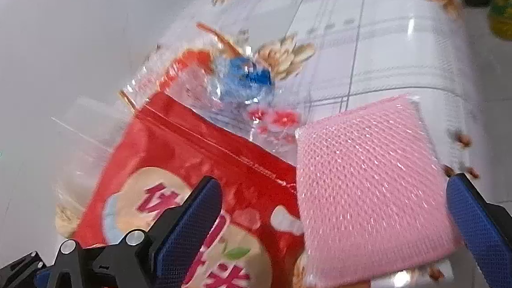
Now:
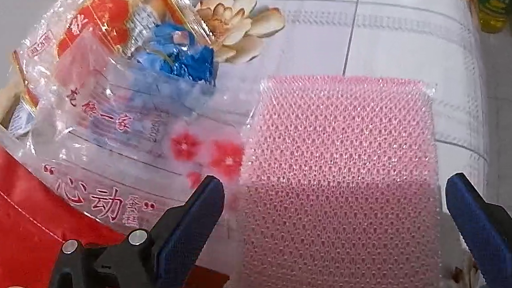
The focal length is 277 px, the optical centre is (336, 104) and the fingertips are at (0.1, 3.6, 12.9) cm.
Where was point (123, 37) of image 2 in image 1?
[209, 72]
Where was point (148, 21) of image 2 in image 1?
[225, 62]
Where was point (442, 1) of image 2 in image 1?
[417, 9]
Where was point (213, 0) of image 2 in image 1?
[266, 49]
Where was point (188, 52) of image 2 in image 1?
[254, 71]
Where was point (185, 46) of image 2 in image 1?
[252, 68]
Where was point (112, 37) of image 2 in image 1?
[201, 73]
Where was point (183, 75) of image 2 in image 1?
[253, 84]
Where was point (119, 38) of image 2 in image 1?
[206, 72]
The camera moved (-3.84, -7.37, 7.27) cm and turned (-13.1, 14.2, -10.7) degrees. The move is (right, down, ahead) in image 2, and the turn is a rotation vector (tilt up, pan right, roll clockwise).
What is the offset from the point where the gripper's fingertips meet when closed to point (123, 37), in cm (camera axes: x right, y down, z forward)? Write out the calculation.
Same point in image 1: (209, 72)
Lens distortion: too large to triangulate
Estimated depth ≈ 14.1 cm
Right of the camera ≈ -14.4 cm
Down from the camera ≈ -4.5 cm
From the fingertips = (right, down, depth) - fingertips = (-14.4, -4.5, 14.1) - (0.1, 3.6, 12.9) = (-14.5, -8.1, 1.2) cm
Between the fingers? no
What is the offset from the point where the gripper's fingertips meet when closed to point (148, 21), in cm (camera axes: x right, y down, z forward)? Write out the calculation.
Same point in image 1: (225, 62)
Lens distortion: too large to triangulate
Estimated depth ≈ 15.3 cm
Right of the camera ≈ -13.1 cm
Down from the camera ≈ -5.7 cm
From the fingertips = (right, down, depth) - fingertips = (-13.1, -5.7, 15.3) - (0.1, 3.6, 12.9) = (-13.2, -9.3, 2.4) cm
Between the fingers? no
